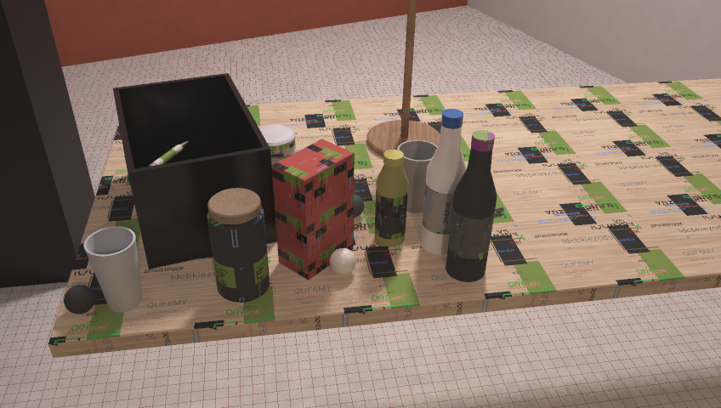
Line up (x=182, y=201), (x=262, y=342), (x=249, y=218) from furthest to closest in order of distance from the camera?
1. (x=262, y=342)
2. (x=182, y=201)
3. (x=249, y=218)

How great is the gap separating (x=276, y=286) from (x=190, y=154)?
400 millimetres

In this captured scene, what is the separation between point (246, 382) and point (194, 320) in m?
0.903

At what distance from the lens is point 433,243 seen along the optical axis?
1.009m

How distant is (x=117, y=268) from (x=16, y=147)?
3.742 ft

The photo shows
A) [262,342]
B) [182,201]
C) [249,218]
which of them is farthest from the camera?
[262,342]

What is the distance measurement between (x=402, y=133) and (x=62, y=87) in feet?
4.059

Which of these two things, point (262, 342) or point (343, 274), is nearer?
point (343, 274)

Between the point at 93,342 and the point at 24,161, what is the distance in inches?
44.98

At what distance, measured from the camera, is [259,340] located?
73.16 inches

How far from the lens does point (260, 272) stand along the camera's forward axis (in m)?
0.903

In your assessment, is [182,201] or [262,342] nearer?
[182,201]

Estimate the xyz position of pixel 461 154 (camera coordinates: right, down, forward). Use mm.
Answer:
(147, -72, 942)

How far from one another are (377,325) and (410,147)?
3.057 ft

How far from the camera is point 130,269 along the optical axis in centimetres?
86.7

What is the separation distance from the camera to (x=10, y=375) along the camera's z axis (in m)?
1.740

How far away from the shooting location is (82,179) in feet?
7.013

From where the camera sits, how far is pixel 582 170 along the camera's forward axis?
1.239m

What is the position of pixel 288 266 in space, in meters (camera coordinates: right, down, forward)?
(-0.109, 0.095, 0.981)

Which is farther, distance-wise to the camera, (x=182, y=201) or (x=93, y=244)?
(x=182, y=201)

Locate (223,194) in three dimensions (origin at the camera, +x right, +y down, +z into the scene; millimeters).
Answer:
(-186, -13, 876)

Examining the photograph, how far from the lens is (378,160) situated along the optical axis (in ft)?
4.136

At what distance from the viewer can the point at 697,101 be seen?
4.942ft
